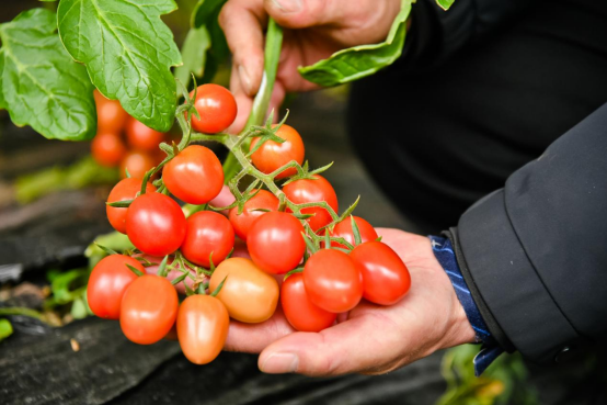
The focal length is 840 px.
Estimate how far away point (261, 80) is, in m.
0.634
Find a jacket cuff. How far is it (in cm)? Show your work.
Position in the image: (512, 282)
Opposite edges: (470, 207), (553, 359)
Apparent span = sqrt((553 - 470)**2 + (359 - 207)**2) = 173 px
Real span ~ 11.6 cm
Distance = focal length * real span / apparent span = 840 * 11.6 / 173 = 56.3 cm
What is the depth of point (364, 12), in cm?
65.1
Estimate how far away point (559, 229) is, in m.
0.546
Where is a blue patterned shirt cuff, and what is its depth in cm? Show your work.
Position in the image: (467, 303)
Opposite edges: (438, 236), (491, 362)
Apparent span = sqrt((491 - 438)**2 + (362 - 236)**2) = 137 px
Real span ~ 9.6 cm
Distance = focal length * real span / apparent span = 840 * 9.6 / 137 = 58.9 cm
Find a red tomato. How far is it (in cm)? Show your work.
Position in the image: (202, 328)
Opposite edges: (201, 363), (204, 295)
Apparent span = sqrt((204 - 201)**2 + (363 - 295)**2) = 68 px
Real span ~ 4.0 cm
Distance = focal length * real span / apparent span = 840 * 4.0 / 68 = 49.4 cm
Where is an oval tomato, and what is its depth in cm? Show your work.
Position in the image: (245, 290)
Opposite edges: (219, 265), (273, 314)
Apparent span = sqrt((273 - 219)**2 + (314 - 265)**2) = 73 px
Real span ~ 4.4 cm
Distance = focal length * real span / apparent span = 840 * 4.4 / 73 = 50.6 cm
